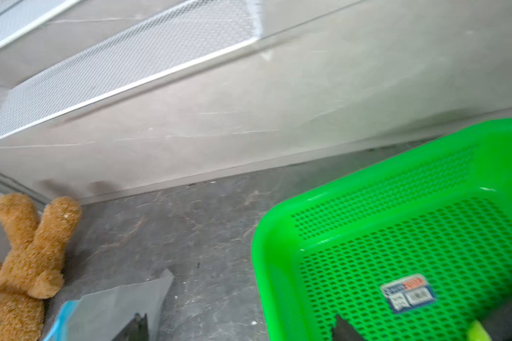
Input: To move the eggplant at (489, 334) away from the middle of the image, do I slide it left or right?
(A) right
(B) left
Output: A
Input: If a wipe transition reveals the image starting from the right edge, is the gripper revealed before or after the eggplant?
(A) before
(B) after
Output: B
